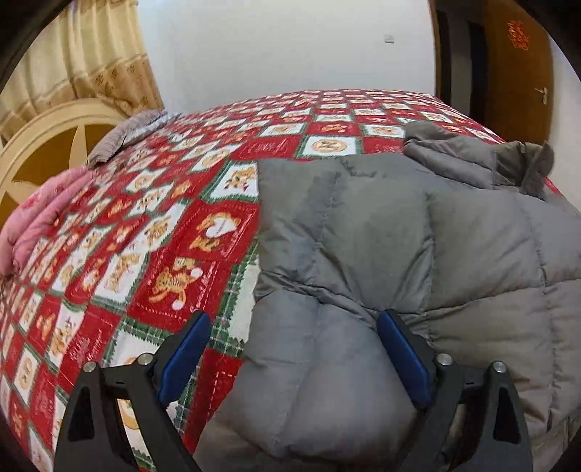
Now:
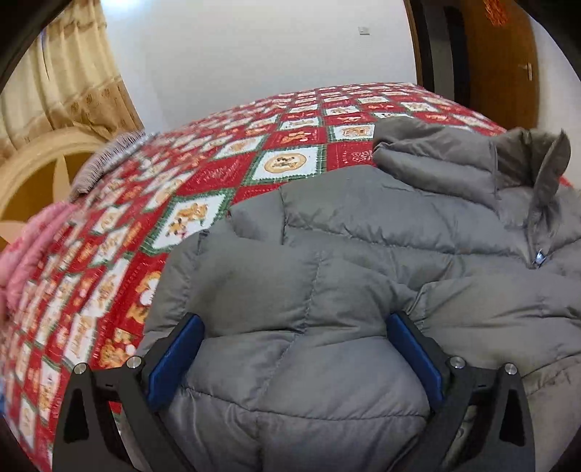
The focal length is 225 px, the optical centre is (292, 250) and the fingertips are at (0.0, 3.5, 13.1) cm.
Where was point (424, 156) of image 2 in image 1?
[443, 153]
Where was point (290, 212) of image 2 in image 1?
[355, 171]
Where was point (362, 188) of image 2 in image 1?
[401, 167]
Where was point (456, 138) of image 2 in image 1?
[467, 143]
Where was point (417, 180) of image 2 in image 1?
[438, 169]
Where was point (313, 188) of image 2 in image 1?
[366, 160]
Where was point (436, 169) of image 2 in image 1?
[451, 163]
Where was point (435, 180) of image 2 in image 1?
[450, 170]
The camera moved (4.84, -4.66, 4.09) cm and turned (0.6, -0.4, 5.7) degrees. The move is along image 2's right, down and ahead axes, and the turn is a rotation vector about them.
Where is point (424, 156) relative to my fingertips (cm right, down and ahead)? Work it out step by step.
Match in image 1: (443, 153)
Lens distortion: too large to triangulate
Depth by eye ≈ 15.4 cm
Right of the camera ≈ 11.2 cm
Down from the camera ≈ -7.9 cm
From the fingertips = (right, down, depth) − fingertips = (11.2, -7.9, 15.4) − (0.0, 3.5, 13.1) = (11.2, -11.4, 2.3) cm
Between the fingers? no
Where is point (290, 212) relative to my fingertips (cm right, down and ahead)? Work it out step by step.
Match in image 1: (355, 171)
Lens distortion: small
Corrected for the turn = (355, 171) rotated by (-0.6, 0.4, -5.7) degrees = (348, 168)
Parallax in x = 348 − 290 = 58 px
Pixels from centre = 348 − 292 = 56 px
Depth = (focal length × move right − pixels from centre × move ahead) / parallax = (225 × 4.84 − 56 × 4.09) / 58 = (1089 − 229.04) / 58 = 859.96 / 58 = 14.8 cm
Right of the camera = (x − centre x) × depth / focal length = (290 − 292) × 14.8 / 225 = -0.1 cm
Down from the camera = (y − centre y) × depth / focal length = (212 − 250) × 14.8 / 225 = -2.5 cm
From the fingertips = (right, down, depth) − fingertips = (-0.1, -2.5, 14.8) − (0.0, 3.5, 13.1) = (-0.1, -6.0, 1.7) cm
Between the fingers? no
